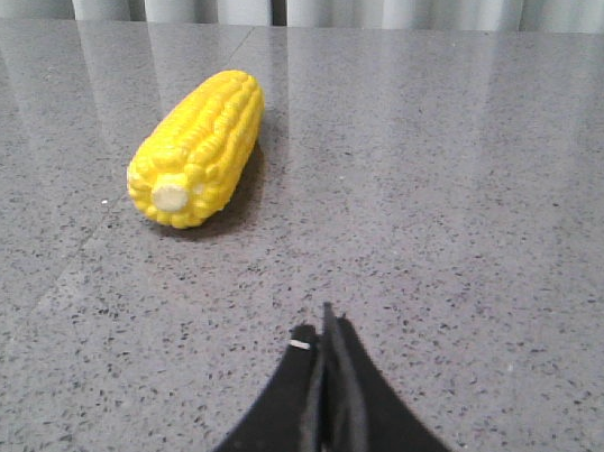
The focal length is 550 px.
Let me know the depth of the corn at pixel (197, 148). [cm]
The camera is 25.5 centimetres from the corn at pixel (197, 148).
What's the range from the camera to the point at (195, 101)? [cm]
30.1 centimetres, roughly.
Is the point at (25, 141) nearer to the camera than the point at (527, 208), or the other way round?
It looks like the point at (527, 208) is nearer.
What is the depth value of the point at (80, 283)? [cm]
I'd estimate 24.2 centimetres.
